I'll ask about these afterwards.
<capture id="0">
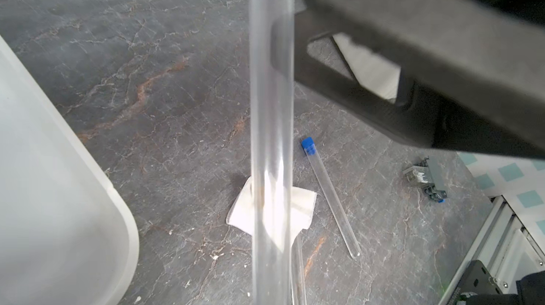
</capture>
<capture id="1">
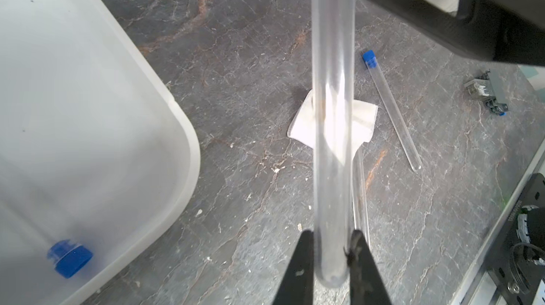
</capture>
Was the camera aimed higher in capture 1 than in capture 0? no
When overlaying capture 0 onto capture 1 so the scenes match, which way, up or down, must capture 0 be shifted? up
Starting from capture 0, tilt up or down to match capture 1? down
